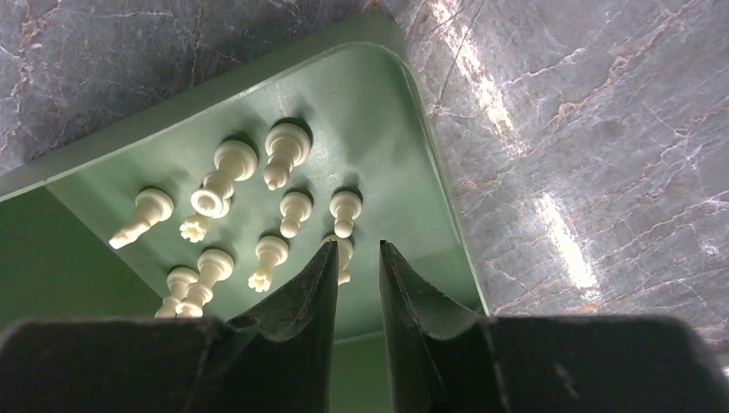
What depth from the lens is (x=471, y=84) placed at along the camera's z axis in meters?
0.148

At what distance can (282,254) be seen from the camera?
0.197 metres

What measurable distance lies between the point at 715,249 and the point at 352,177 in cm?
19.2

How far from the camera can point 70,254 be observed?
0.618 feet

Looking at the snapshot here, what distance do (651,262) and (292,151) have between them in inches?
7.76

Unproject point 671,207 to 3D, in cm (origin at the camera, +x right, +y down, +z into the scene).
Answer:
(14.9, 0.0, 17.7)

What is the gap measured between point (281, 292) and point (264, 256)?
0.104 m

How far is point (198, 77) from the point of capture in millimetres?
151

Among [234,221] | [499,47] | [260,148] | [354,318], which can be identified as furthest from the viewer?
[354,318]

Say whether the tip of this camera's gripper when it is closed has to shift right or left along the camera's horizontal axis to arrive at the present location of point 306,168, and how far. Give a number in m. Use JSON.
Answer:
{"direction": "left", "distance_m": 0.024}

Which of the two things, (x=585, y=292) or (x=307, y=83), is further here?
(x=585, y=292)

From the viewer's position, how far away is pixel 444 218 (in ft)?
0.607

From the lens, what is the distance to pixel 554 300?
0.220 meters

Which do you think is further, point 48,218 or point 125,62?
point 48,218

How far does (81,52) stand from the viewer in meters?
0.148

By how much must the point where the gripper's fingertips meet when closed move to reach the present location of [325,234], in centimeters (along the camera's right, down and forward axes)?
(-1.8, -0.3, 4.7)

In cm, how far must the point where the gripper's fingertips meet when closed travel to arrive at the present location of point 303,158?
4.7

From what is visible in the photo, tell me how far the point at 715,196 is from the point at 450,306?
17.2 centimetres

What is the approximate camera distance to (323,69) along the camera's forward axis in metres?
0.146

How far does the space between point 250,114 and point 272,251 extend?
0.237 feet

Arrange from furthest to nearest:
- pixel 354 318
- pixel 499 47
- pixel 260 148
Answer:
1. pixel 354 318
2. pixel 260 148
3. pixel 499 47

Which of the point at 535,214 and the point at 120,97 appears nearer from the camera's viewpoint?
the point at 120,97

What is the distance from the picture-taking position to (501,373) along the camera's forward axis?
31 millimetres

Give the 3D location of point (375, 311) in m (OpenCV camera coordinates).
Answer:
(0.008, 0.065, 0.231)

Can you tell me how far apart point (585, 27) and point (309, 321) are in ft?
0.461

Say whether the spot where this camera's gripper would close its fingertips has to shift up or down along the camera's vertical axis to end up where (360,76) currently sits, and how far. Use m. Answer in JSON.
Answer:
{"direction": "up", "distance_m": 0.069}

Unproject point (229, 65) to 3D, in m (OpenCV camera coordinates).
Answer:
(-0.054, -0.057, 0.148)
